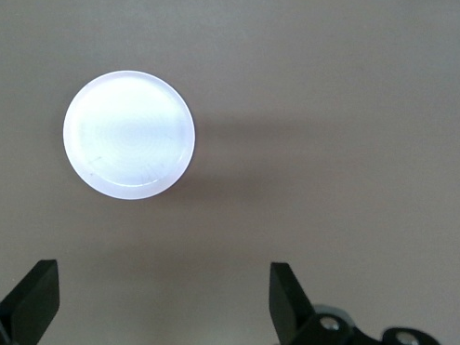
The breadth of the white plate is about 19 centimeters.
Seen from the camera, the white plate lies at a depth of 52 centimeters.
